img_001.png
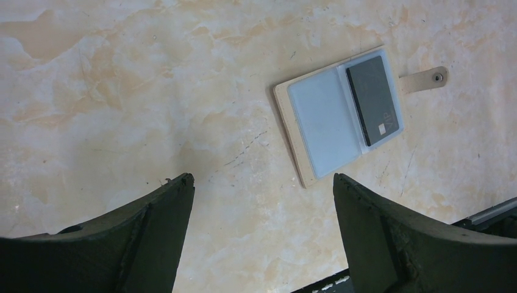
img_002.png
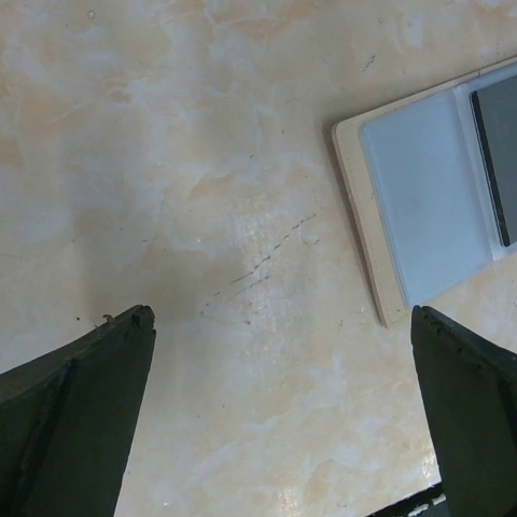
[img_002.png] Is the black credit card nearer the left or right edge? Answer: right
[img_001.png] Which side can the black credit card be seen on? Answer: right
